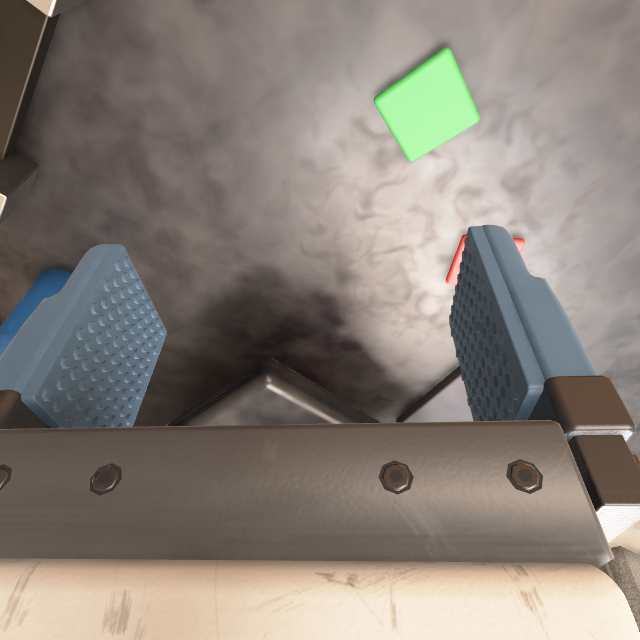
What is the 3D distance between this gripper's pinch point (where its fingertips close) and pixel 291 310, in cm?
35.2

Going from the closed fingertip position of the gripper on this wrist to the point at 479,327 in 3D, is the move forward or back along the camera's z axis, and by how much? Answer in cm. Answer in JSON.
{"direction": "back", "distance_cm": 2.5}

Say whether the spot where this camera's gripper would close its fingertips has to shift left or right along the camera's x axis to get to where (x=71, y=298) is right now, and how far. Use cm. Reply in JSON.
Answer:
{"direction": "left", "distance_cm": 5.4}

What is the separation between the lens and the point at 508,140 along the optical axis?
1.106 ft

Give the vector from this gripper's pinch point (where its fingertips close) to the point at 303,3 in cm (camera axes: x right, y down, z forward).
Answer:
(-0.4, -19.5, 14.6)

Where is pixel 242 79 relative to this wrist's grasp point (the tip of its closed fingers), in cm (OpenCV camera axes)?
(-5.0, -16.4, 18.0)

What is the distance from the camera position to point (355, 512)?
5.8cm

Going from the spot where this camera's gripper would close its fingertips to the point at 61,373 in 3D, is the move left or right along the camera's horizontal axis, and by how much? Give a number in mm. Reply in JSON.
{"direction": "left", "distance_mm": 50}

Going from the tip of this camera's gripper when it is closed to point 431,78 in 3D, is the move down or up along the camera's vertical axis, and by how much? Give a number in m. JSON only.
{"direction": "up", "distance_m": 0.159}

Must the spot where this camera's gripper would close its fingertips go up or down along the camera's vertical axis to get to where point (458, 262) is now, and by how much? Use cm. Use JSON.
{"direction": "up", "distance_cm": 4.5}

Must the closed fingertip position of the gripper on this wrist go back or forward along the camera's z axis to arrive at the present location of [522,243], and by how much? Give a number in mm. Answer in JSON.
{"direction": "forward", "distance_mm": 267}

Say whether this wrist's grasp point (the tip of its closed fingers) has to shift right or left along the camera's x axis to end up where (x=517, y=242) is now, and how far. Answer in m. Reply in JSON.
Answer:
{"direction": "right", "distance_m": 0.191}

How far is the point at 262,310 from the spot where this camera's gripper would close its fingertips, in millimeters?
357

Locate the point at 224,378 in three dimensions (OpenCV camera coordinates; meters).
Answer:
(-0.130, 0.079, 0.580)

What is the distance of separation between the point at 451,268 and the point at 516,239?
0.063 metres

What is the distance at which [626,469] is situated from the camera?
66 millimetres

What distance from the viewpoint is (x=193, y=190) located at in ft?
1.236

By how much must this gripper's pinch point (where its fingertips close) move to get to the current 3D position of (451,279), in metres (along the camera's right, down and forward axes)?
(0.139, -0.030, 0.301)
